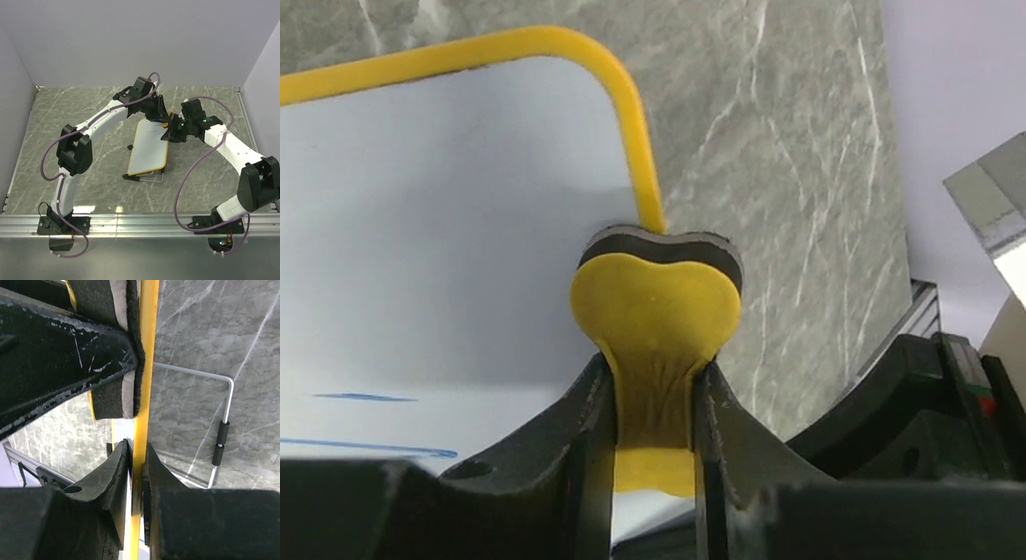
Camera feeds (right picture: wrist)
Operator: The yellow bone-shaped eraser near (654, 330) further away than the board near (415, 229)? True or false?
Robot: false
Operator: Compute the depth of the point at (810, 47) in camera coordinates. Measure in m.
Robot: 0.417 meters
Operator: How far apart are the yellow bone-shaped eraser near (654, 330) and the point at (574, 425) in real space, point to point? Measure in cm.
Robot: 3.3 centimeters
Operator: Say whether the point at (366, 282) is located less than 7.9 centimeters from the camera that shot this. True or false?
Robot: false
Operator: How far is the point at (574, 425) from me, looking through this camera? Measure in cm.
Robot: 9.5 centimeters
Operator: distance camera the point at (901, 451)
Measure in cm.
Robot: 13.2 centimeters
